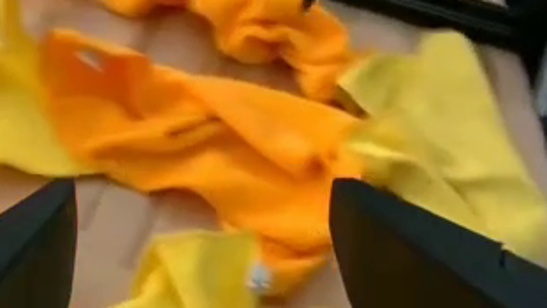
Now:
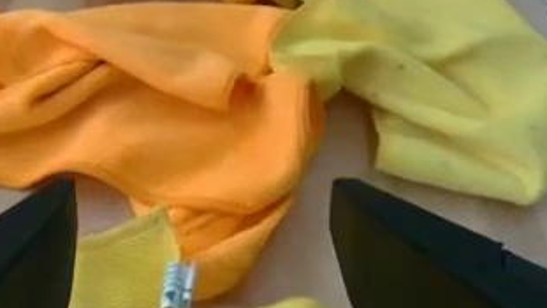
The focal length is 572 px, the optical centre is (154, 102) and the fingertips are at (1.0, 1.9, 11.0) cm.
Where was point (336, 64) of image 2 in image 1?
[385, 167]
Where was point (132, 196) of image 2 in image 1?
[223, 217]
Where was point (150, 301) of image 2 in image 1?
[237, 285]
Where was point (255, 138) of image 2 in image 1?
[316, 201]
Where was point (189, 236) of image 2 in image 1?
[264, 252]
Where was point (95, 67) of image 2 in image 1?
[210, 121]
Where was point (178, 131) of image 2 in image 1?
[261, 181]
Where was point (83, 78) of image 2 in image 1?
[201, 126]
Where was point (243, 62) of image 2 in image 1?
[318, 146]
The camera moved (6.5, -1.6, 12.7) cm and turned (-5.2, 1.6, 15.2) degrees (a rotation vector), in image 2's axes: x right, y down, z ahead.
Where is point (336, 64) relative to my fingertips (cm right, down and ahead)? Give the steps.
Match in image 1: (385, 167)
Lens distortion: small
Without the rotation = (385, 167) rotated by (5.2, -1.6, -15.2) degrees = (369, 55)
Shift in x = 369 - 336 = 33 px
Pixels from centre = 369 - 154 = 215 px
Depth = (focal length * move right - pixels from centre * move ahead) / shift = (572 * 6.5 - 215 * 12.7) / 33 = (3718 - 2730.5) / 33 = 987.5 / 33 = 29.9 cm
Right of the camera = (x - centre x) * depth / focal length = (336 - 154) * 29.9 / 572 = 9.5 cm
Down from the camera = (y - centre y) * depth / focal length = (64 - 102) * 29.9 / 572 = -2.0 cm
Offset = (right, down, depth) - fingertips = (9.5, -2.0, 29.9) - (1.0, 1.9, 11.0) = (8.5, -3.9, 18.9) cm
Between the fingers? no
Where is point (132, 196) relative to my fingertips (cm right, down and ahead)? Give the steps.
Match in image 1: (223, 217)
Lens distortion: small
Without the rotation = (223, 217) rotated by (5.2, -1.6, -15.2) degrees = (227, 145)
Shift in x = 227 - 132 = 95 px
Pixels from centre = 227 - 154 = 73 px
Depth = (focal length * move right - pixels from centre * move ahead) / shift = (572 * 6.5 - 73 * 12.7) / 95 = (3718 - 927.1) / 95 = 2790.9 / 95 = 29.4 cm
Right of the camera = (x - centre x) * depth / focal length = (132 - 154) * 29.4 / 572 = -1.1 cm
Down from the camera = (y - centre y) * depth / focal length = (196 - 102) * 29.4 / 572 = 4.8 cm
Offset = (right, down, depth) - fingertips = (-1.1, 4.8, 29.4) - (1.0, 1.9, 11.0) = (-2.1, 2.9, 18.4) cm
Between the fingers? no
